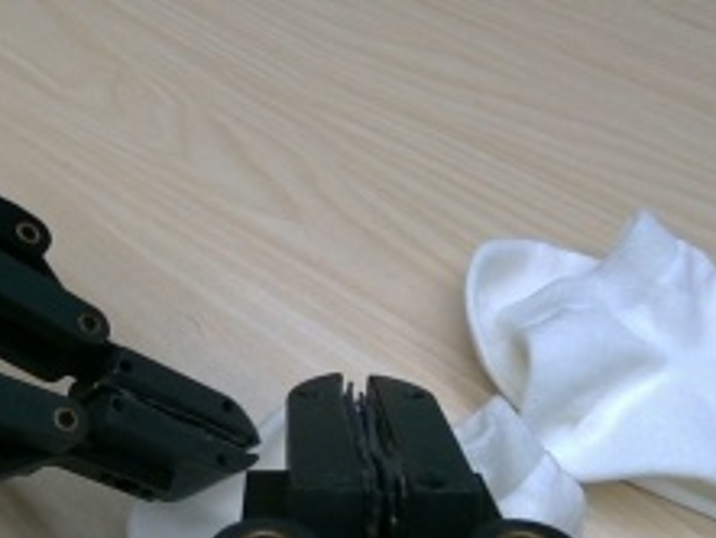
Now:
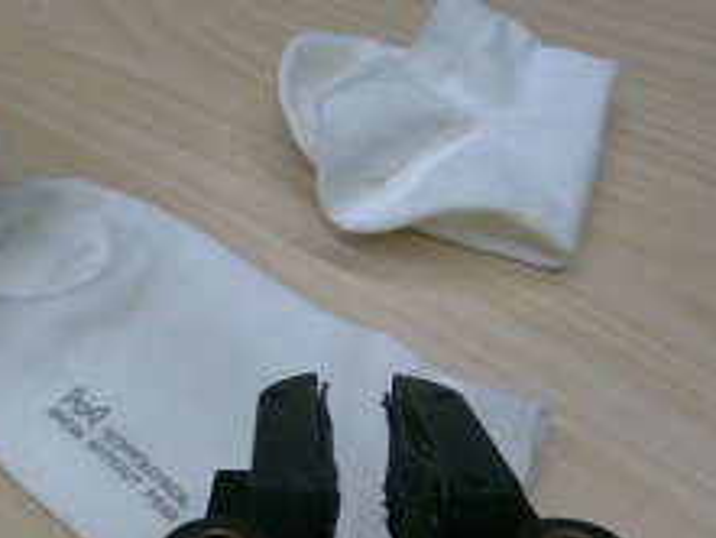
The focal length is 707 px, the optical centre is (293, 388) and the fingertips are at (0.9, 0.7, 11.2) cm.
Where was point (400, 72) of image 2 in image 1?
[594, 304]
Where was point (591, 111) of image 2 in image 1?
out of view
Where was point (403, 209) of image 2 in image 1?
[601, 459]
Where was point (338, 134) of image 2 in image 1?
[546, 379]
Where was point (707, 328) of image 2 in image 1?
out of view
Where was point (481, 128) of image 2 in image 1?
[670, 368]
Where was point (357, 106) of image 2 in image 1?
[566, 350]
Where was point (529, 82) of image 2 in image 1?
[714, 318]
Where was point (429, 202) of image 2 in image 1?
[632, 458]
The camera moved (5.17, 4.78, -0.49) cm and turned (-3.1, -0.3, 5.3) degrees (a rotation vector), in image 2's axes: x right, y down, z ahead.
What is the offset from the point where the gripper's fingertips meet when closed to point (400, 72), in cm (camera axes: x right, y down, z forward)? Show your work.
In image 1: (594, 304)
Lens distortion: small
With the camera's turn undone = (594, 304) rotated by (3.1, 0.3, -5.3) degrees = (590, 237)
Parallax in x = 590 - 400 = 190 px
Pixels from centre = 590 - 293 = 297 px
Depth = (focal length × move right - pixels from centre × move ahead) / parallax = (707 × 5.17 - 297 × (-0.49)) / 190 = (3655.19 - (-145.53)) / 190 = 3800.72 / 190 = 20.0 cm
Right of the camera = (x - centre x) × depth / focal length = (400 - 293) × 20.0 / 707 = 3.0 cm
Down from the camera = (y - centre y) × depth / focal length = (72 - 388) × 20.0 / 707 = -8.9 cm
From the fingertips = (right, down, depth) - fingertips = (3.0, -8.9, 20.0) - (0.9, 0.7, 11.2) = (2.1, -9.6, 8.8) cm
Between the fingers? no
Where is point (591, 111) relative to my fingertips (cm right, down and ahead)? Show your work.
In image 1: out of view, so can't triangulate
Estimated depth ≈ 19.8 cm
Right of the camera = (x - centre x) × depth / focal length = (591 - 293) × 19.8 / 707 = 8.3 cm
Down from the camera = (y - centre y) × depth / focal length = (111 - 388) × 19.8 / 707 = -7.8 cm
From the fingertips = (right, down, depth) - fingertips = (8.3, -7.8, 19.8) - (0.9, 0.7, 11.2) = (7.4, -8.5, 8.6) cm
Between the fingers? no
